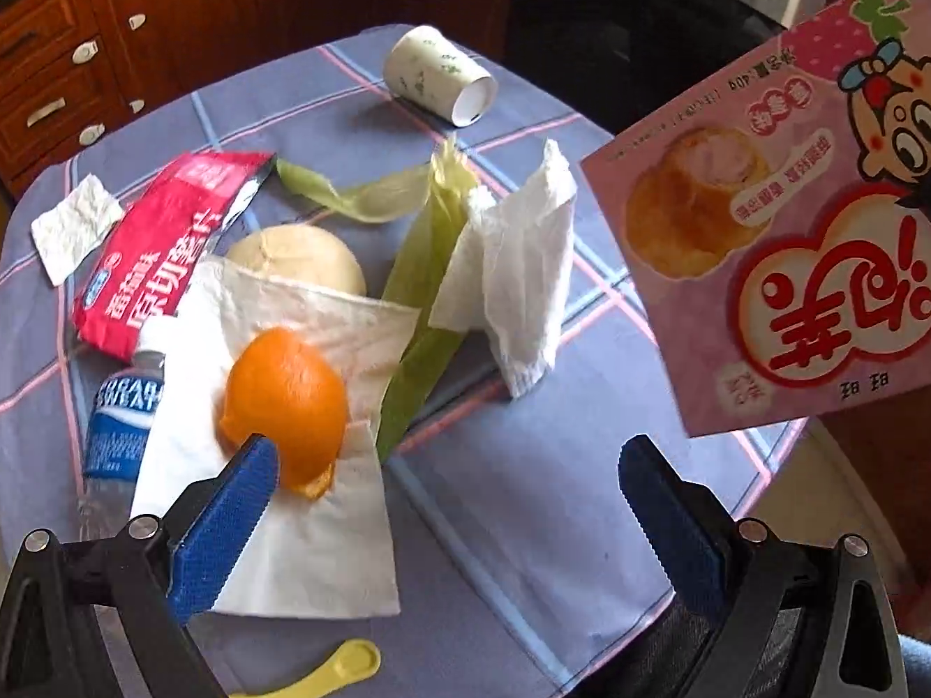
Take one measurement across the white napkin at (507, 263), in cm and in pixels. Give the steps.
Real span ≈ 5.3 cm
Opposite edges: (453, 252), (568, 276)
Span in the image = √((568 - 453)² + (276 - 252)²) = 117 px
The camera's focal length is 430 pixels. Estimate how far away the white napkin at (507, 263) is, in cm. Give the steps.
Depth = focal length · real span / span in the image = 430 · 5.3 / 117 = 19.5 cm
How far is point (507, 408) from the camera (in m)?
0.213
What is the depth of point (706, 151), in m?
0.099
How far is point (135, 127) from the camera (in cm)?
35.3
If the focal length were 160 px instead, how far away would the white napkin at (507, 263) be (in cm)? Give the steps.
Depth = focal length · real span / span in the image = 160 · 5.3 / 117 = 7.2 cm
